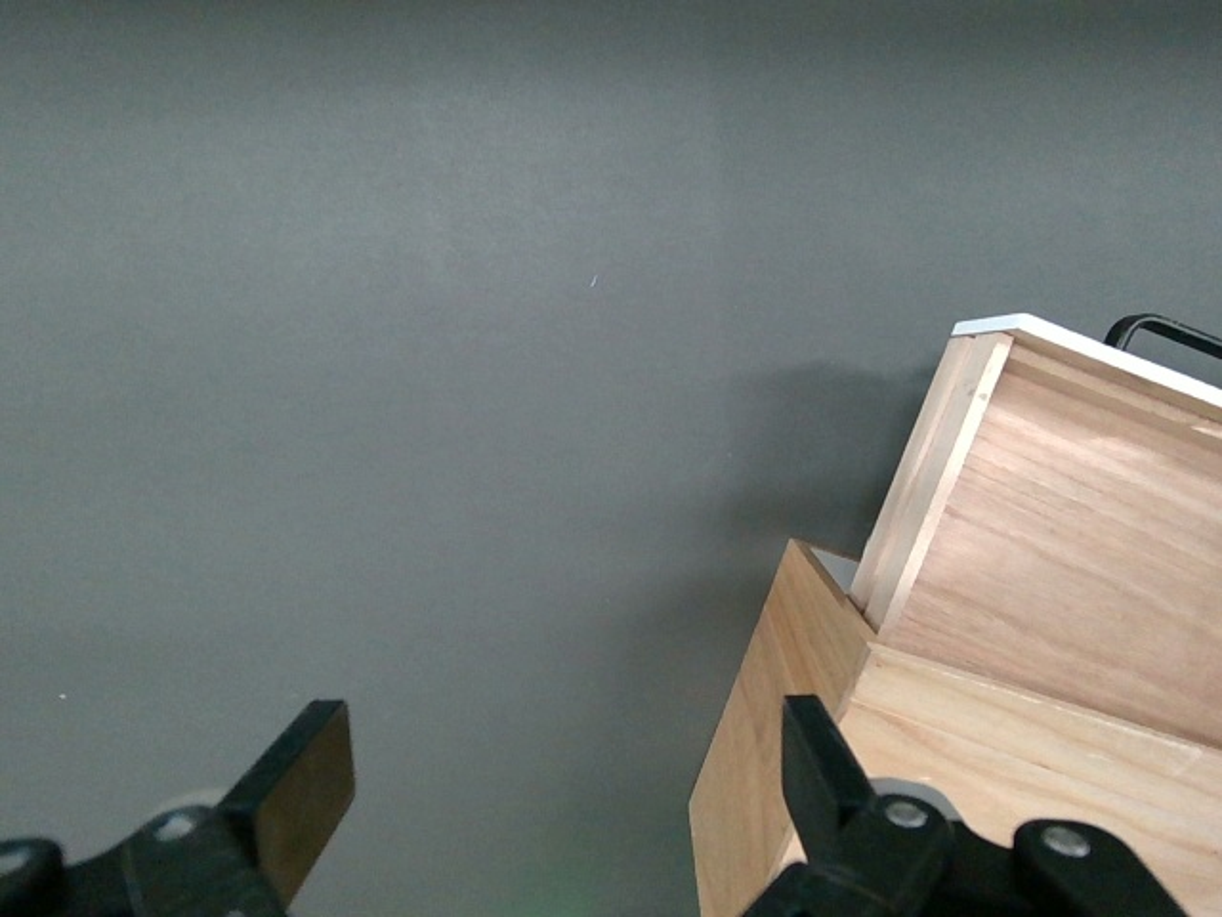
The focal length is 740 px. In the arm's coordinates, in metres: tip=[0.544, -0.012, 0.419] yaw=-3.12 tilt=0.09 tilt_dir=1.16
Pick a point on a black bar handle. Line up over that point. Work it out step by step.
Black bar handle: at (1152, 323)
Spot straight below the gripper: (624, 455)
Error right in the image ≈ 0.313 m
Error up in the image ≈ 0.094 m
Image right, in the arm's axes = (cos(yaw), sin(yaw)) = (cos(-3.12), sin(-3.12)) = (-1.000, -0.022)
Image up, in the arm's axes = (-sin(yaw), cos(yaw)) = (0.022, -1.000)
Move = error right × image right + error up × image up = 0.313 × (-1.000, -0.022) + 0.094 × (0.022, -1.000) = (-0.311, -0.101) m
Target = tip + move = (0.544, -0.012) + (-0.311, -0.101) = (0.233, -0.113) m
Length of the move = √((-0.311)² + (-0.101)²) = 0.327 m
Lined up already (within 0.02 m)? 0.327 ≥ 0.02, so no
